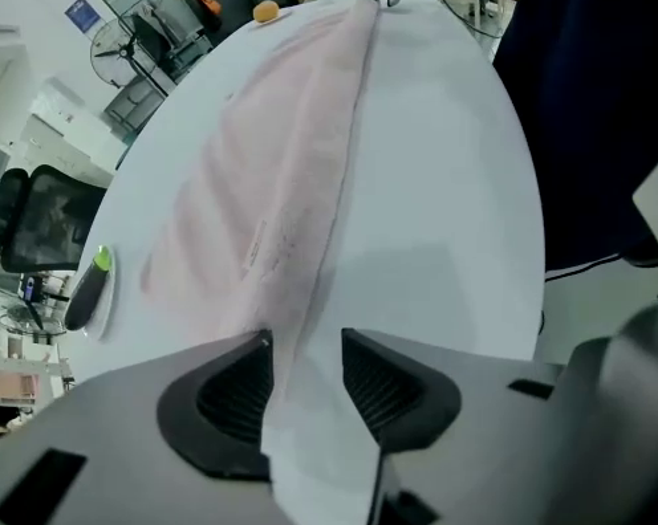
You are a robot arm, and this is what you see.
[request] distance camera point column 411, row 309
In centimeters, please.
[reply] 12.4
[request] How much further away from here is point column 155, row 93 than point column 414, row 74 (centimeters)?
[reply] 135.1
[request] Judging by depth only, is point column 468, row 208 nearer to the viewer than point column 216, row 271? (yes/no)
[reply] yes
